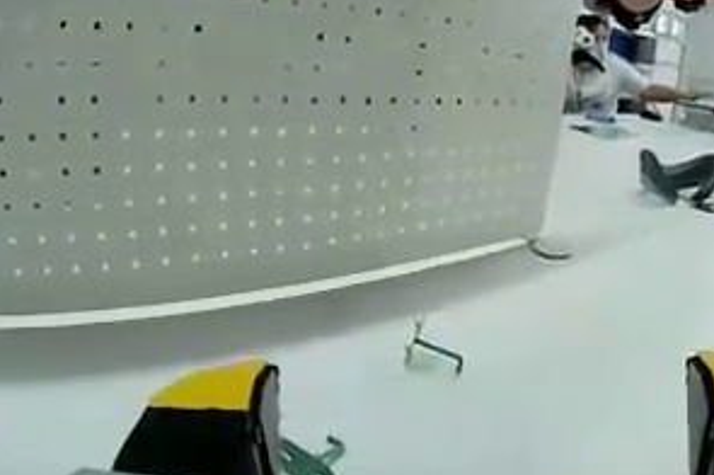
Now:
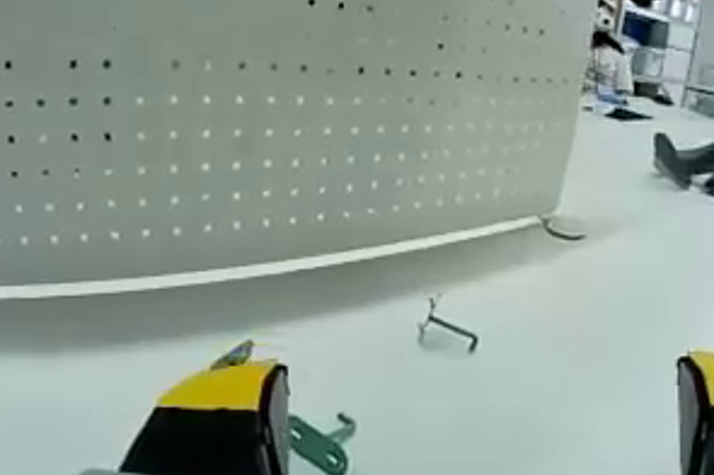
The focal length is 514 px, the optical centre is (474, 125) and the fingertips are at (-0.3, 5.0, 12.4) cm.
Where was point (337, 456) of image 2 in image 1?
out of view
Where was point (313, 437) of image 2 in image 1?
[302, 458]
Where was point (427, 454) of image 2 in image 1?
[414, 473]
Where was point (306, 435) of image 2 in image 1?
[295, 456]
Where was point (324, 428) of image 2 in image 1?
[313, 450]
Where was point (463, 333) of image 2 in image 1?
[449, 354]
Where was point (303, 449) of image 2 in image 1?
[293, 469]
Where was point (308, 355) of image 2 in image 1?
[296, 380]
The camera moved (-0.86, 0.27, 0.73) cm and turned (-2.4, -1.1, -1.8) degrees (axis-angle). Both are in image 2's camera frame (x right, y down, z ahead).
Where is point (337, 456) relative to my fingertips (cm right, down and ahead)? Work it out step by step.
Match in image 1: out of view, so can't triangulate
Depth ≈ 21.8 cm
Right of the camera ≈ -7.0 cm
Down from the camera ≈ 17.0 cm
From the fingertips = (right, down, depth) - fingertips = (-7.0, 17.0, 21.8) - (-0.3, 5.0, 12.4) = (-6.7, 12.0, 9.4) cm
Between the fingers? no
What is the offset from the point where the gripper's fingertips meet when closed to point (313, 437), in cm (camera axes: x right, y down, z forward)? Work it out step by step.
Match in image 1: (302, 458)
Lens distortion: too large to triangulate
Depth ≈ 22.5 cm
Right of the camera ≈ -8.5 cm
Down from the camera ≈ 16.4 cm
From the fingertips = (right, down, depth) - fingertips = (-8.5, 16.4, 22.5) - (-0.3, 5.0, 12.4) = (-8.2, 11.4, 10.1) cm
Between the fingers? no
